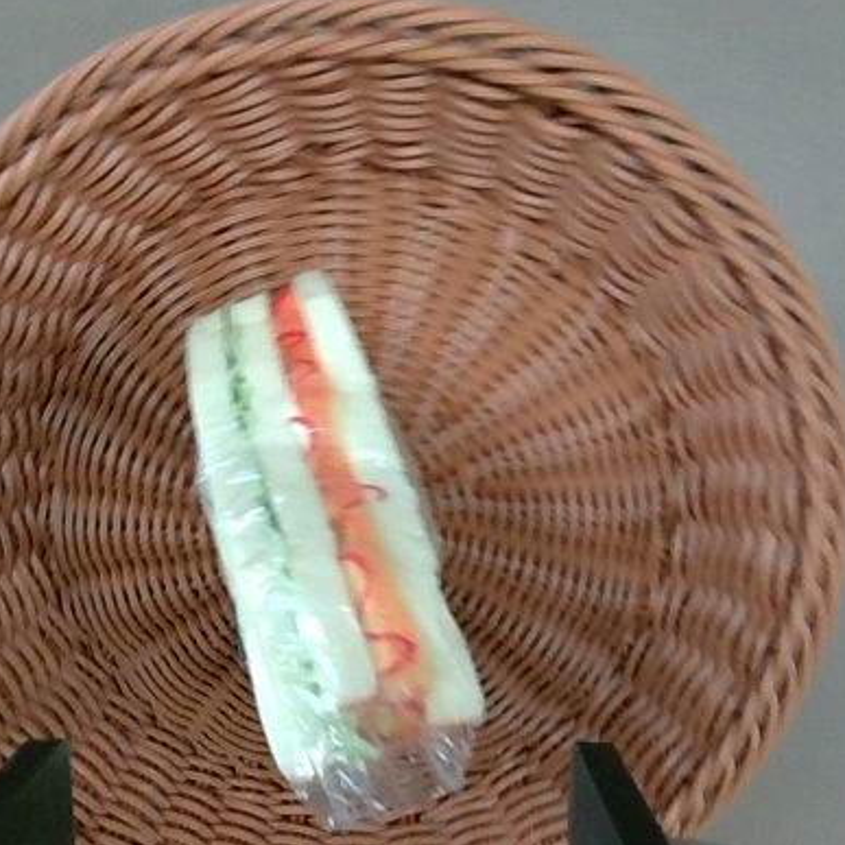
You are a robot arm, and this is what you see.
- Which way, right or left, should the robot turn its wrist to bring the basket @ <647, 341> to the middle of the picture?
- Right
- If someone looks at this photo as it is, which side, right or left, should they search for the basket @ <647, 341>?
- Right
